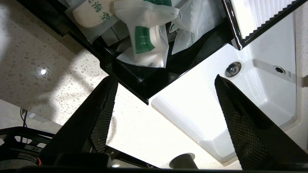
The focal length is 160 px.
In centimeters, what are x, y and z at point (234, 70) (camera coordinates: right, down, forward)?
(25.5, -5.3, 49.1)

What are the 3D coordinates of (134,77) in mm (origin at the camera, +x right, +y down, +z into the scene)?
(-27, -16, 233)

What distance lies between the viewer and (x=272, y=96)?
547mm

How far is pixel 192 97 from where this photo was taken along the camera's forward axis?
510 mm

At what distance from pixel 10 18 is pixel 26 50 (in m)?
0.035

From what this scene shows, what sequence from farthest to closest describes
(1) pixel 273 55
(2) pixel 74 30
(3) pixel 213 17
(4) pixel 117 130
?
(1) pixel 273 55
(4) pixel 117 130
(3) pixel 213 17
(2) pixel 74 30

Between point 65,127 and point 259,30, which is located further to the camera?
point 259,30

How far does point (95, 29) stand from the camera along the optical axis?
0.165m

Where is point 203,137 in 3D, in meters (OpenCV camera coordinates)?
(0.198, 0.198, 0.614)

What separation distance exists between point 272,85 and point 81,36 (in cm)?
57.3

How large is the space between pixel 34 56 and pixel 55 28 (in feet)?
0.275

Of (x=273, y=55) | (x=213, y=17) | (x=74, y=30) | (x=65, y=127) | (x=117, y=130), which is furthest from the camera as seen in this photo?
(x=273, y=55)

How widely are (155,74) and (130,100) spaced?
0.069 meters

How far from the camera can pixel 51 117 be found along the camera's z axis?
0.247m

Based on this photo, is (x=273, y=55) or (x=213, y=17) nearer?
(x=213, y=17)

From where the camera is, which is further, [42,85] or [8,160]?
[8,160]

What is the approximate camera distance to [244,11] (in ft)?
0.509

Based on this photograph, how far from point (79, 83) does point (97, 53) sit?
7.9 cm

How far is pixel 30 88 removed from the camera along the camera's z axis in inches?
8.27

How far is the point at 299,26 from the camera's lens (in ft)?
0.899

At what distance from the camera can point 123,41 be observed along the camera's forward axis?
7.62 inches

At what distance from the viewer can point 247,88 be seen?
0.555 m

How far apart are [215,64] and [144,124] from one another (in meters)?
0.282
